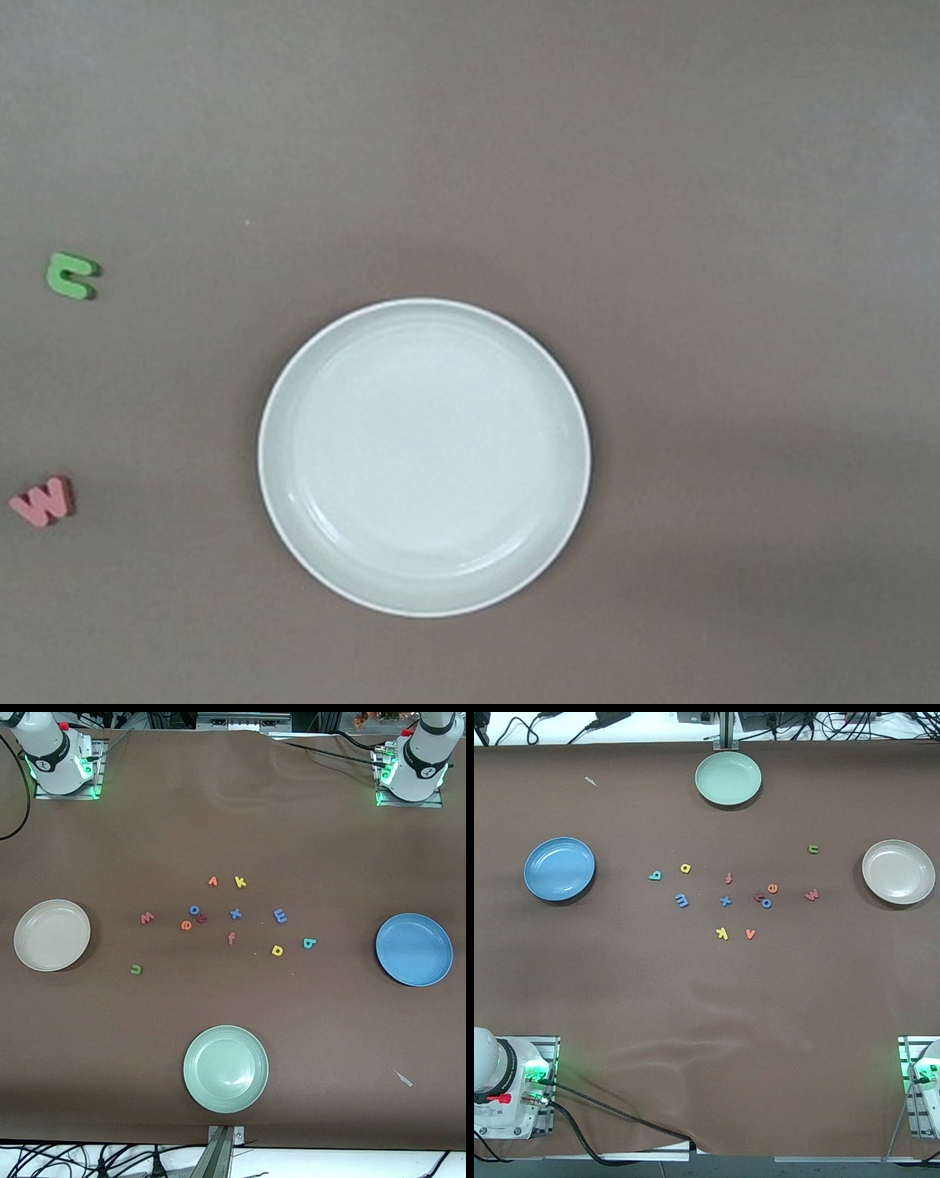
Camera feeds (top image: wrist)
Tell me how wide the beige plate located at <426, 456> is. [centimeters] 20.0 cm
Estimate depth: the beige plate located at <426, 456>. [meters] 0.548 m
